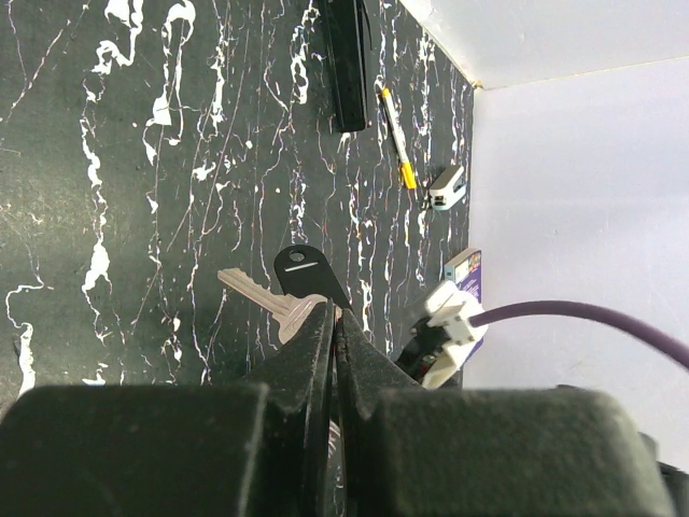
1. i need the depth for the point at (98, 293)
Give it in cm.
25.0cm
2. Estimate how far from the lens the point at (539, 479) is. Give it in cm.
2.9cm
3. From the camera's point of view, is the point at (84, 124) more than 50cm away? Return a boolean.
False
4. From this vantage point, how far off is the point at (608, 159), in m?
0.741m
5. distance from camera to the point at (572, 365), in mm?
772mm
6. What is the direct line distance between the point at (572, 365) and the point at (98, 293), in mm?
797mm
